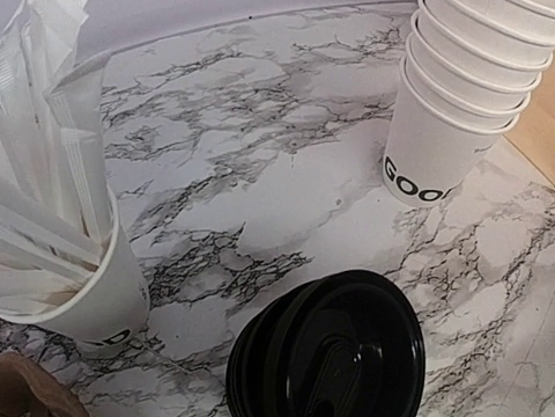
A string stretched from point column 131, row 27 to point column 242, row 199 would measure 28.8 cm.
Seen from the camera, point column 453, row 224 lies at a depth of 30.5 cm.
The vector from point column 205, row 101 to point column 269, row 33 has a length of 13.8 cm.
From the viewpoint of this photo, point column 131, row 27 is 42.4 cm away.
